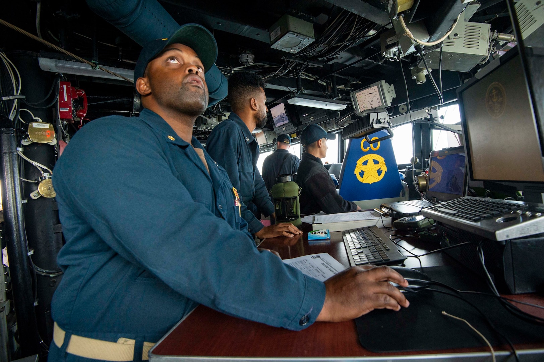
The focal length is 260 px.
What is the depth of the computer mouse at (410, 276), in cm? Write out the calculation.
Opposite edges: (389, 266), (432, 282)
Real size: about 10.7 cm
Apparent size = sqrt((432 - 389)^2 + (282 - 266)^2) = 46 px
Depth = focal length * real size / apparent size = 260 * 10.7 / 46 = 60.5 cm
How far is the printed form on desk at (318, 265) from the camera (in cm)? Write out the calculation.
Opposite edges: (282, 260), (345, 268)
Real size: about 20.1 cm
Apparent size = sqrt((345 - 282)^2 + (268 - 260)^2) = 64 px
Depth = focal length * real size / apparent size = 260 * 20.1 / 64 = 81.7 cm
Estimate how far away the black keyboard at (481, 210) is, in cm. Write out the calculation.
Opposite edges: (427, 208), (520, 207)
Real size: about 28.0 cm
Apparent size = sqrt((520 - 427)^2 + (208 - 207)^2) = 93 px
Depth = focal length * real size / apparent size = 260 * 28.0 / 93 = 78.3 cm
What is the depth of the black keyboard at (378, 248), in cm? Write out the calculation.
Opposite edges: (348, 256), (406, 256)
Real size: about 21.1 cm
Apparent size = 406 - 348 = 58 px
Depth = focal length * real size / apparent size = 260 * 21.1 / 58 = 94.6 cm
